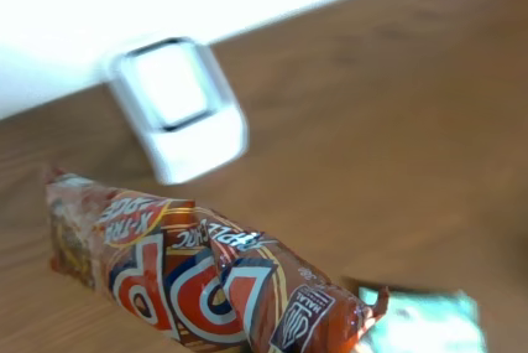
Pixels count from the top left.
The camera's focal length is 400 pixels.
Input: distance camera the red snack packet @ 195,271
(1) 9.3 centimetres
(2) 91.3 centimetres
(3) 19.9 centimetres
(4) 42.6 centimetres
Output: 1
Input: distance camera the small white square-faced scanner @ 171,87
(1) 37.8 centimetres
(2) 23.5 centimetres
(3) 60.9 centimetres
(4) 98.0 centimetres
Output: 1
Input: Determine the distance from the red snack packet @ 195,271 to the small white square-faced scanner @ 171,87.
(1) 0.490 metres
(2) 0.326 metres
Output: 2
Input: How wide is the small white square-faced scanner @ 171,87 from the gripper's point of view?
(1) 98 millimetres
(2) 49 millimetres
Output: 1
